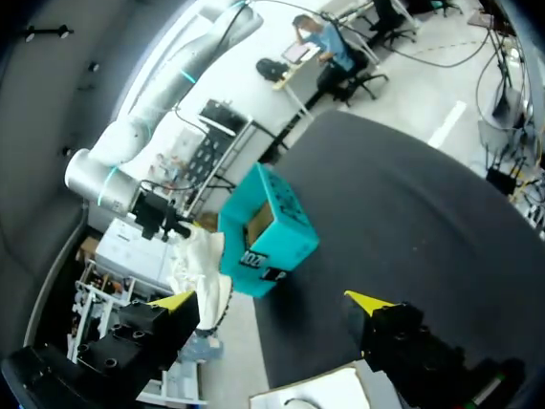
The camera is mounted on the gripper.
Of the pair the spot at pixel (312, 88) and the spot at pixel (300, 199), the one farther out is the spot at pixel (312, 88).
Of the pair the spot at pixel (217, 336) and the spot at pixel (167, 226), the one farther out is the spot at pixel (217, 336).
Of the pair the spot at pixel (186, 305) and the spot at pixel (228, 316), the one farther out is the spot at pixel (228, 316).
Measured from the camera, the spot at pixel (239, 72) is 2.55 m away.
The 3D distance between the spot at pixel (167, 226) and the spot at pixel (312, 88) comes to 3.19 m.
